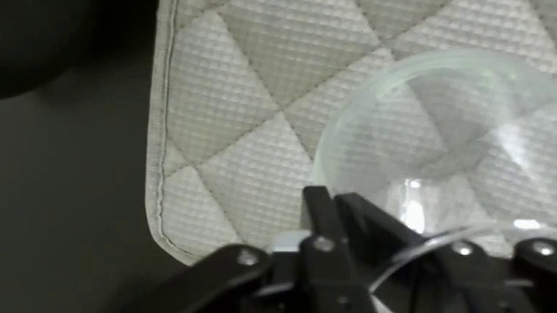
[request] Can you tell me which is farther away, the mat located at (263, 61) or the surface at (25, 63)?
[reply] the mat located at (263, 61)
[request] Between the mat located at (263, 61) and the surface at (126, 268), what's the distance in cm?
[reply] about 14.5 centimetres
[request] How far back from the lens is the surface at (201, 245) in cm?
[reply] about 27.9 centimetres
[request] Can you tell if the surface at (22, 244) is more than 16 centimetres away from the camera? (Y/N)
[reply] Y
